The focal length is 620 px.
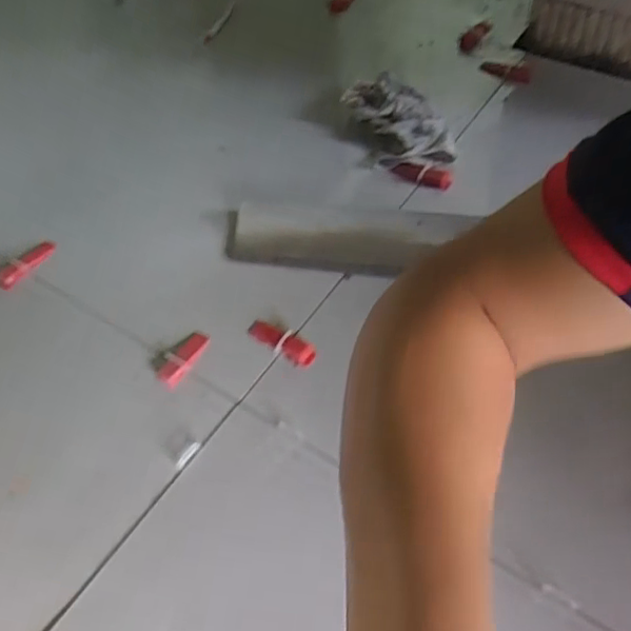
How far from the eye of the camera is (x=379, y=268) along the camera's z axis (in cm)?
75.5

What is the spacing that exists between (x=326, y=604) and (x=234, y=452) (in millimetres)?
169

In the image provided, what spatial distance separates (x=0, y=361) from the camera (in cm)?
72.1

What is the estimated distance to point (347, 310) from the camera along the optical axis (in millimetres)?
741

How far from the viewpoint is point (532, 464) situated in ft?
1.87

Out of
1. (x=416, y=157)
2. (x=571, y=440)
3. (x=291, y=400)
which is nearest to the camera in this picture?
(x=571, y=440)

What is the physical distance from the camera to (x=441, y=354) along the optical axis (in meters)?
0.29

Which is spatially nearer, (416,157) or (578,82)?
(416,157)

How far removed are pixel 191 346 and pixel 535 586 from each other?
17.05 inches

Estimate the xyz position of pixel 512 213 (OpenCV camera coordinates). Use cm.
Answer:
(10.0, -5.2, 30.9)

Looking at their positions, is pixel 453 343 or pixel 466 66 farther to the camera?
pixel 466 66

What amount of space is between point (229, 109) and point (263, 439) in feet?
1.96

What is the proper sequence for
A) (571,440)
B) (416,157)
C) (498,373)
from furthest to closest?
(416,157) → (571,440) → (498,373)

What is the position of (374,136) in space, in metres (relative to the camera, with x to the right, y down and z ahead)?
(0.085, -0.257, 0.879)

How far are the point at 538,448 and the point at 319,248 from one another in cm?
35.2

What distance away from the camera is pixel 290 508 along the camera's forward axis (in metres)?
0.61

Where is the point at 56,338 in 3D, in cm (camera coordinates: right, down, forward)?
(-30.2, 2.7, 73.1)

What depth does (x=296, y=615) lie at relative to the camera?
573mm

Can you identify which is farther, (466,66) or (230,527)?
(466,66)

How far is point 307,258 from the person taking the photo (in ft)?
2.51

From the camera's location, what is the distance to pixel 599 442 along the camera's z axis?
570 millimetres

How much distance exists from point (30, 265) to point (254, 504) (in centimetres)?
43.3

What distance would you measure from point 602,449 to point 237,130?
69.2 centimetres
